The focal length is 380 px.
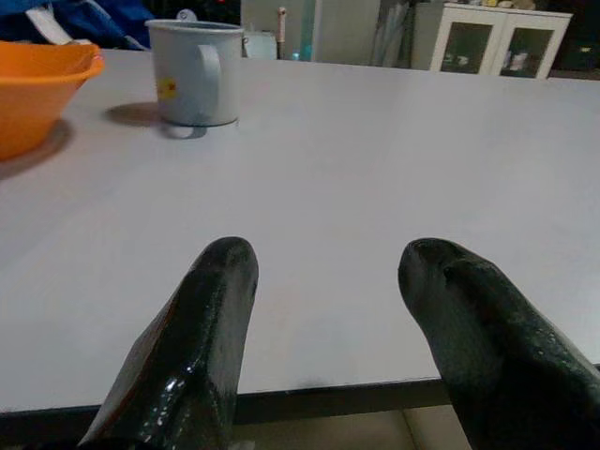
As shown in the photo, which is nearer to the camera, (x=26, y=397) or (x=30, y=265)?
(x=26, y=397)

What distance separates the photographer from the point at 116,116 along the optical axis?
341 mm

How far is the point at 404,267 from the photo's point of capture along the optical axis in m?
0.104

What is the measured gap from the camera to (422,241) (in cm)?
9.7

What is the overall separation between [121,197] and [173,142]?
9.2 cm

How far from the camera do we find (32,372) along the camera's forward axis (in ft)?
0.391

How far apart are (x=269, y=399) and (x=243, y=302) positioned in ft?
0.172

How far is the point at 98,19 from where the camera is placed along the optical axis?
0.746m

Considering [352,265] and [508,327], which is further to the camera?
[352,265]

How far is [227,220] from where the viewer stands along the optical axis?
0.667 feet

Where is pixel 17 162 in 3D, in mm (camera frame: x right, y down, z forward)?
(-186, -38, 247)

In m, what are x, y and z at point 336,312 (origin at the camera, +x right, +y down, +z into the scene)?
(0.014, 0.037, 0.151)

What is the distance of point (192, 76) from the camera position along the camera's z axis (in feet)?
1.004

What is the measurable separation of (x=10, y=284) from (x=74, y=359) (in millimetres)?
54

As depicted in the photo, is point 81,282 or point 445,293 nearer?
point 445,293

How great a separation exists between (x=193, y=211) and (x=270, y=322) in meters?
0.091

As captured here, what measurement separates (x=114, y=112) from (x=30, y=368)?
289 mm

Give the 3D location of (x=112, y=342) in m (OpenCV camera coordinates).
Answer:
(-0.065, 0.042, 0.131)

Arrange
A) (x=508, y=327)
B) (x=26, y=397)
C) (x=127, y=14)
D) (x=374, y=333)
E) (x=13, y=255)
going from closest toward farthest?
(x=508, y=327) < (x=26, y=397) < (x=374, y=333) < (x=13, y=255) < (x=127, y=14)

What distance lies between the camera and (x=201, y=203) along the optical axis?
21.8cm

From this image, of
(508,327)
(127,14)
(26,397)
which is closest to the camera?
(508,327)

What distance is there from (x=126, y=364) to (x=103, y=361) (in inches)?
2.93

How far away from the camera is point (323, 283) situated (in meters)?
0.166
